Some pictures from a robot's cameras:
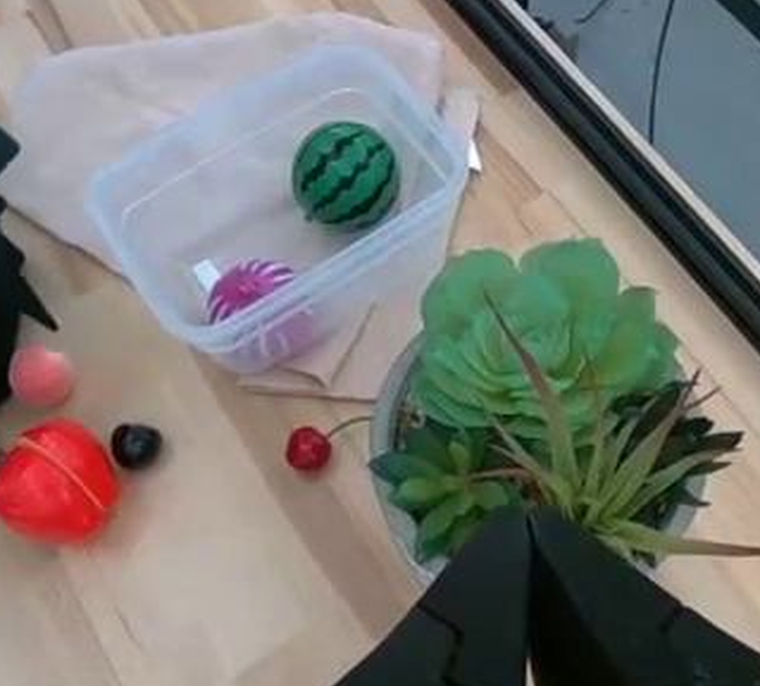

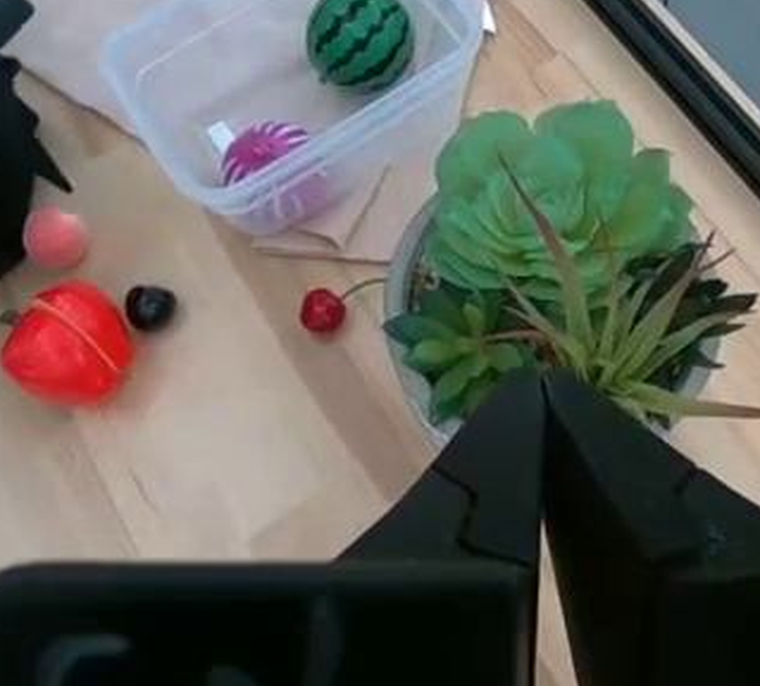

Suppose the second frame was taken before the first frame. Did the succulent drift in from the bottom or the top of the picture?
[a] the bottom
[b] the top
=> [b] the top
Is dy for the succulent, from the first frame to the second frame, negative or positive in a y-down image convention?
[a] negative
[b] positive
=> [a] negative
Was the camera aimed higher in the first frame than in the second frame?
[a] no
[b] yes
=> [b] yes
